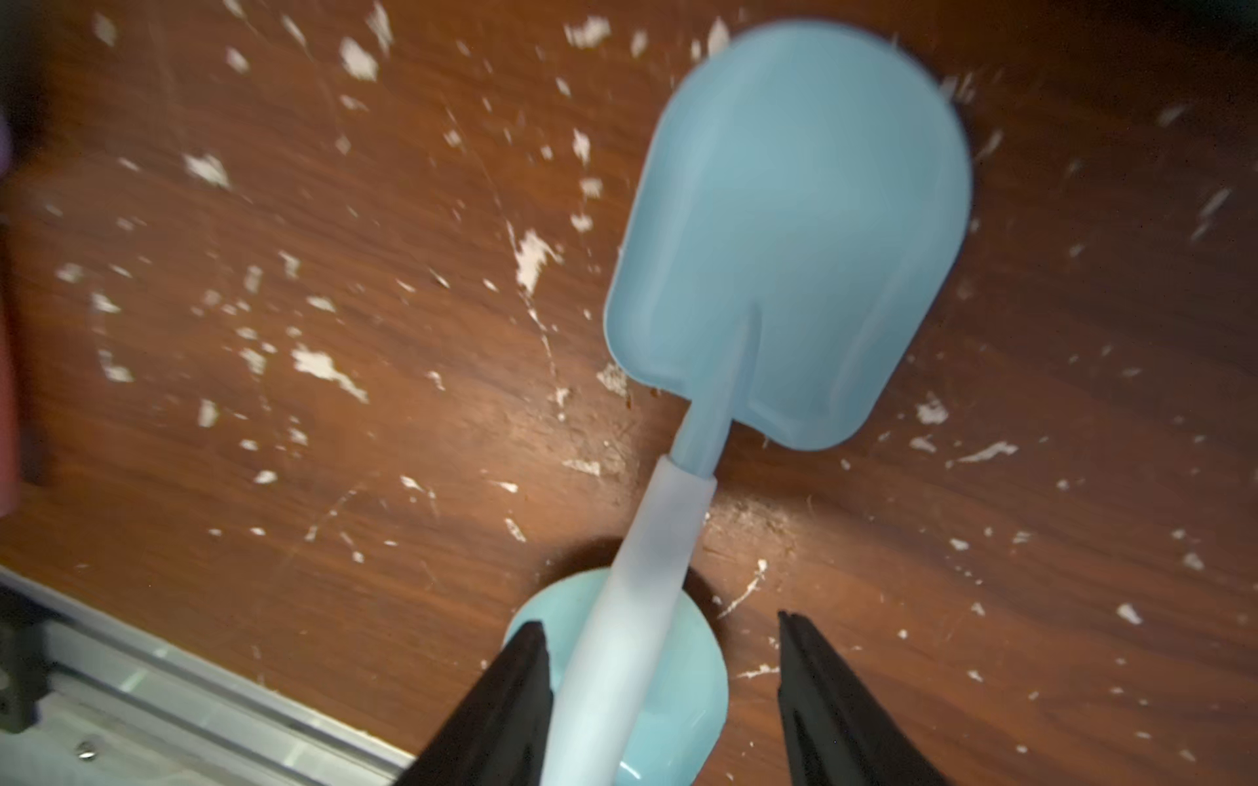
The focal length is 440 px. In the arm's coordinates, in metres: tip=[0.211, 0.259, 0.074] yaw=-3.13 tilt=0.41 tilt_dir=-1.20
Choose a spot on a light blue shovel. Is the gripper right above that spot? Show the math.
Light blue shovel: pixel (801, 205)
Where the gripper would land: (670, 573)
Error right in the picture ≈ 0.036 m
Error up in the picture ≈ 0.100 m
Picture right, in the arm's axes = (cos(yaw), sin(yaw)) = (cos(-3.13), sin(-3.13)) = (-1.000, -0.012)
Picture up, in the arm's axes = (-sin(yaw), cos(yaw)) = (0.012, -1.000)
Move = error right × picture right + error up × picture up = 0.036 × (-1.000, -0.012) + 0.100 × (0.012, -1.000) = (-0.035, -0.100) m
New position = tip + move = (0.211, 0.259) + (-0.035, -0.100) = (0.176, 0.159) m
Distance to move = √((-0.035)² + (-0.100)²) = 0.106 m
Lined up (within 0.02 m)? 0.106 ≥ 0.02, so no
